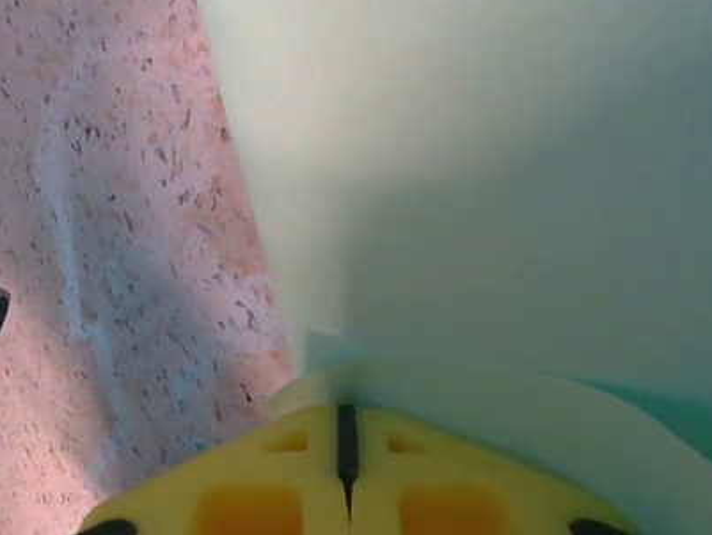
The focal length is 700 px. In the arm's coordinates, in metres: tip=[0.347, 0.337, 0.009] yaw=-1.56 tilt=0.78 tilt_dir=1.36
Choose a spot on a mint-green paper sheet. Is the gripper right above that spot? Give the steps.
Mint-green paper sheet: pixel (558, 18)
Spot straight below the gripper: (360, 439)
Error right in the picture ~ 0.026 m
Error up in the picture ~ 0.056 m
Picture right, in the arm's axes = (cos(yaw), sin(yaw)) = (cos(-1.56), sin(-1.56)) = (0.011, -1.000)
Picture up, in the arm's axes = (-sin(yaw), cos(yaw)) = (1.000, 0.011)
Move = error right * picture right + error up * picture up = 0.026 * (0.011, -1.000) + 0.056 * (1.000, 0.011) = (0.056, -0.025) m
Target = tip + move = (0.347, 0.337) + (0.056, -0.025) = (0.403, 0.312) m
Length of the move = sqrt(0.056**2 + (-0.025)**2) = 0.061 m
Lined up (within 0.02 m)? 0.061 >= 0.02, so no
